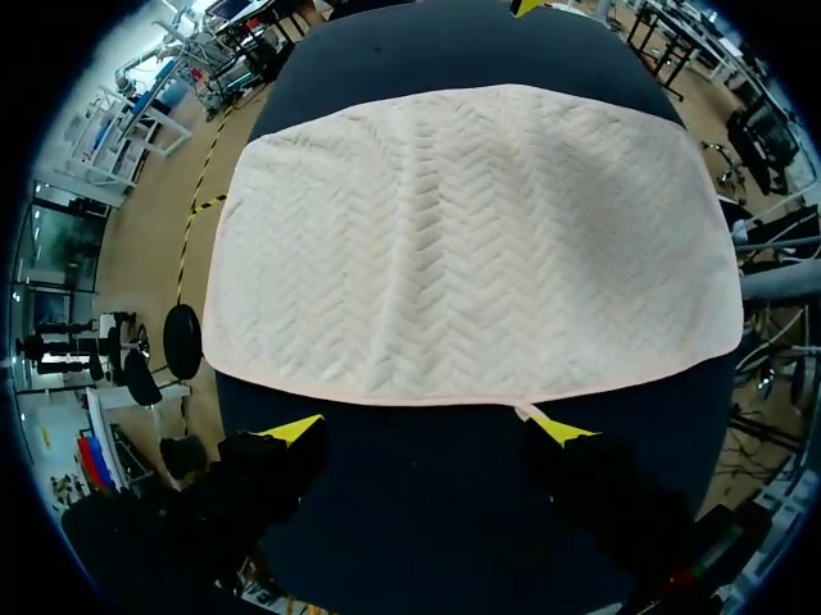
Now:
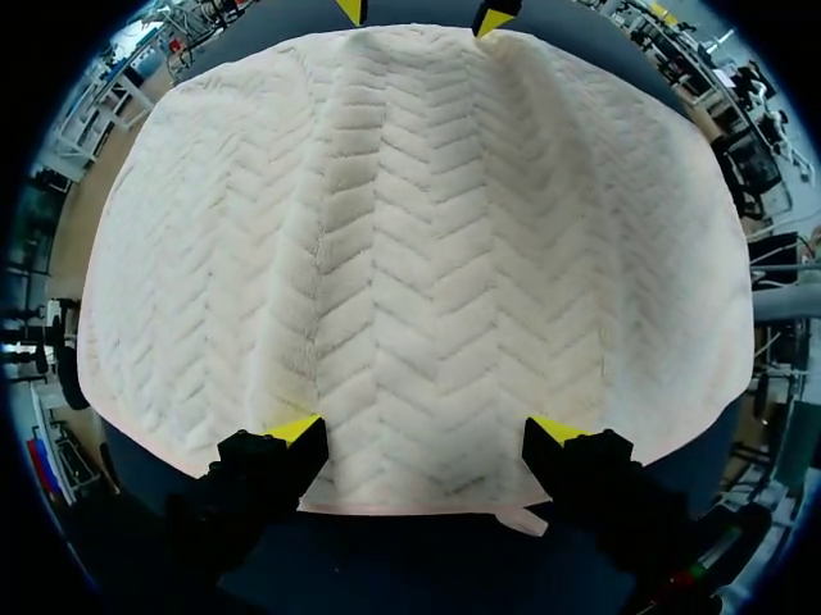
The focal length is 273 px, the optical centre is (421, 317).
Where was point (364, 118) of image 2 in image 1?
[429, 184]
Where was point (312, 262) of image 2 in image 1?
[413, 264]
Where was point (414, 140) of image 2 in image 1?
[457, 194]
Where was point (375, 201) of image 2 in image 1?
[441, 233]
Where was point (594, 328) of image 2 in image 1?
[565, 293]
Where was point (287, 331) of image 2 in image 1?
[404, 299]
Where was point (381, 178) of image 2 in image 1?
[442, 220]
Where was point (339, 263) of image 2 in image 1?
[427, 265]
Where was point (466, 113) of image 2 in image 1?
[484, 171]
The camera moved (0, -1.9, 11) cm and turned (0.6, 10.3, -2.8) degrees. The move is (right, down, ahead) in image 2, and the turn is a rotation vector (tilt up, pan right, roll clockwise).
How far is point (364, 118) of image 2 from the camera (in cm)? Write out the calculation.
Match in image 1: (429, 184)
Lens distortion: too large to triangulate
Depth by eye ≈ 10.7 cm
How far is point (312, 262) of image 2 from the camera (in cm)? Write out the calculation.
Match in image 1: (413, 264)
Lens distortion: too large to triangulate
Depth by eye ≈ 10.3 cm
